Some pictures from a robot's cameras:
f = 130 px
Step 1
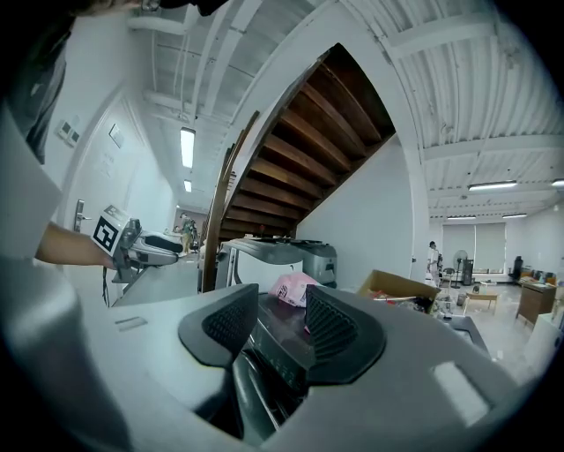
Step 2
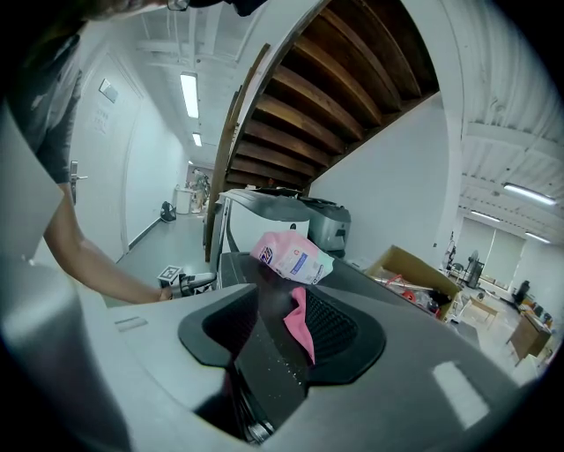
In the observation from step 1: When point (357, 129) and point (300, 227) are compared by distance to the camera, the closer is point (357, 129).
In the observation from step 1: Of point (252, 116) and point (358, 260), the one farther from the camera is point (358, 260).
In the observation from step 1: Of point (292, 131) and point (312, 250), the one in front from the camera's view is point (292, 131).
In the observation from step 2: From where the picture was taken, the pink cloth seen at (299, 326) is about 0.2 m away.
